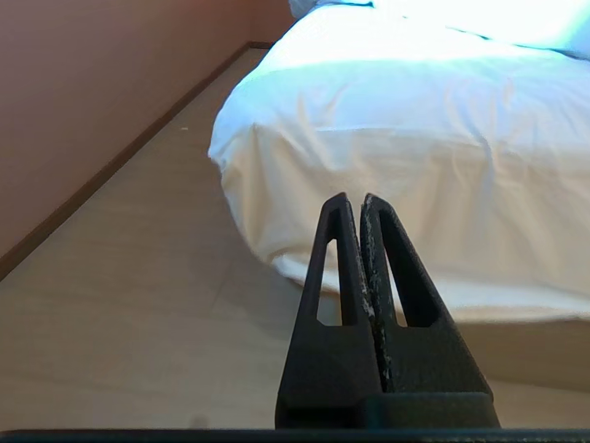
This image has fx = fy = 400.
**Question:** Give me the depth of point (545, 101). (in meters) Round it.
**Answer:** 0.47 m

**Question:** Which is closest to the camera between point (588, 232) and point (491, 314)?
**Answer:** point (588, 232)

**Question:** ok so point (458, 207) and point (133, 23), which one is further away from the camera in this shot
**Answer:** point (133, 23)

**Question:** Can you tell how far point (163, 183) is from the camera? (in meters) Round it.
**Answer:** 1.41 m

**Question:** How far is point (57, 58) located from point (545, 101)? (in meters) Round it.
**Answer:** 1.26 m

**Question:** Estimate the distance between the camera and point (57, 58). (in meters) Round it.
**Answer:** 1.19 m

